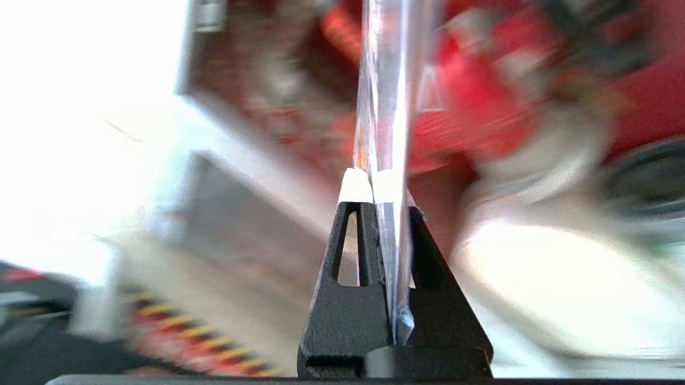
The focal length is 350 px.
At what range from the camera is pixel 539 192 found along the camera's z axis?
34.1cm

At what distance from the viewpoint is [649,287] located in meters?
0.343

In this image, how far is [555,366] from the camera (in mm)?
470

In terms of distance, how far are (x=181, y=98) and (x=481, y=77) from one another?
0.285m

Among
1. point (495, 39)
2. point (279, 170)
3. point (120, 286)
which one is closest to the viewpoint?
point (495, 39)

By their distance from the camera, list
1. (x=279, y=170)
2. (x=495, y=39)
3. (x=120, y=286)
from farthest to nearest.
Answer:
(x=120, y=286)
(x=279, y=170)
(x=495, y=39)

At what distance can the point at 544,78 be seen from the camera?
0.956 feet

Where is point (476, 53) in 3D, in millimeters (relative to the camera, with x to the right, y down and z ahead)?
(98, -106, 263)

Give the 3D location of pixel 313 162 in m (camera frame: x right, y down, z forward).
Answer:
(-0.036, -0.036, 0.396)

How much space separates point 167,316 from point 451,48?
3.781 ft

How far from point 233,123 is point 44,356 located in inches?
11.59

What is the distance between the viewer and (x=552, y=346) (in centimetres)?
47.5

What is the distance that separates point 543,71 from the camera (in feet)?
0.950

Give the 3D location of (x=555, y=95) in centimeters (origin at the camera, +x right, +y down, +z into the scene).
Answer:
(18.1, -8.5, 30.1)

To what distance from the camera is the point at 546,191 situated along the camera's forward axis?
0.336 m

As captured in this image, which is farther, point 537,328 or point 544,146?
point 537,328

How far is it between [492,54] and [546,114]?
7.9 centimetres

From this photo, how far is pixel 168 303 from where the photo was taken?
1.093 m

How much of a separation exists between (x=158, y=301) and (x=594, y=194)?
3.818 feet

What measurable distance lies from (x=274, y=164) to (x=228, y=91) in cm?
9.0

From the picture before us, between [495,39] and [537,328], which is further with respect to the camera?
[537,328]

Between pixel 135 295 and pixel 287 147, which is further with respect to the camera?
pixel 135 295

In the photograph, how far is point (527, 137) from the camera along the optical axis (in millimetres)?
303
